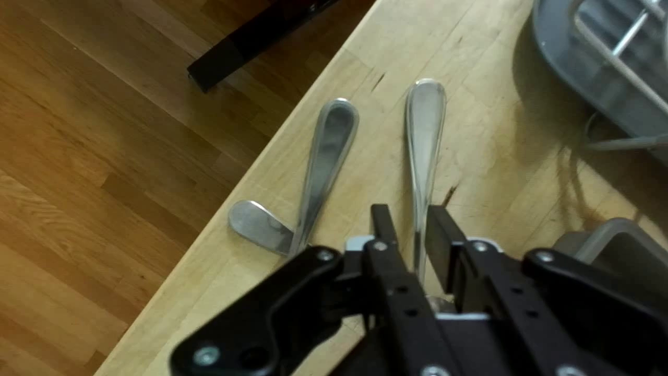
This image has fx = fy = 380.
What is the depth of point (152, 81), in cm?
106.8
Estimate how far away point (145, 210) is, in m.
1.097
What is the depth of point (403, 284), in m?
0.099
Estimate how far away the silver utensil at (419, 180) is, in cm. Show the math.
Real size ≈ 10.1 cm
Edges: (413, 250), (428, 79)
Size in the image = √((428 − 413)² + (250 − 79)²) = 172 px
Depth = focal length × real size ÷ size in the image = 380 × 10.1 ÷ 172 = 22.3 cm
